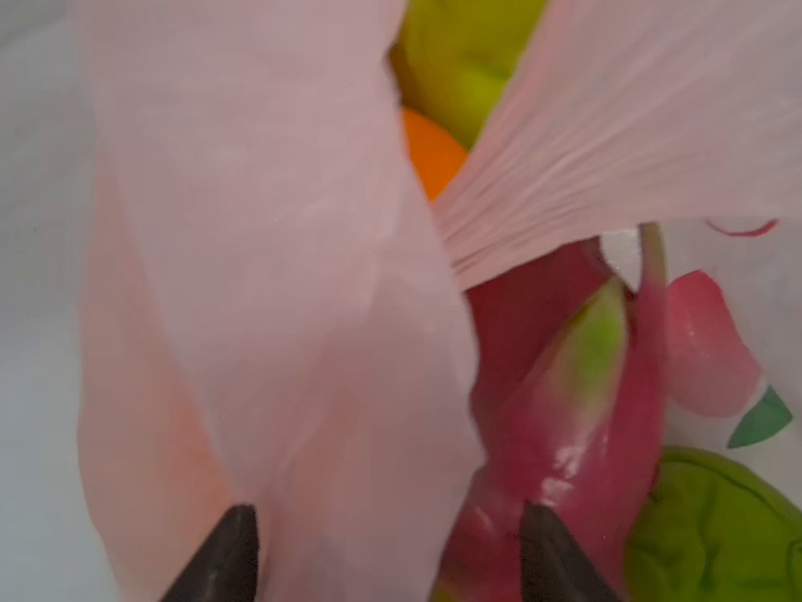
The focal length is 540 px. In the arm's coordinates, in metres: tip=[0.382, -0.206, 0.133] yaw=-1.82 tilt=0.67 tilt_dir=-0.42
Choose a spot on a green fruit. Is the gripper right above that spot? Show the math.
Green fruit: at (725, 552)
Going straight down, the gripper lands at: (354, 436)
Gap right in the image ~ 0.107 m
Gap up in the image ~ -0.026 m
Image right, in the arm's axes = (cos(yaw), sin(yaw)) = (cos(-1.82), sin(-1.82)) = (-0.247, -0.969)
Image up, in the arm's axes = (-sin(yaw), cos(yaw)) = (0.969, -0.247)
Move = gap right * image right + gap up * image up = 0.107 * (-0.247, -0.969) + (-0.026) * (0.969, -0.247) = (-0.052, -0.097) m
New position = tip + move = (0.382, -0.206) + (-0.052, -0.097) = (0.330, -0.303) m
Length of the move = sqrt((-0.052)**2 + (-0.097)**2) = 0.110 m
Lined up (within 0.02 m)? 0.110 >= 0.02, so no
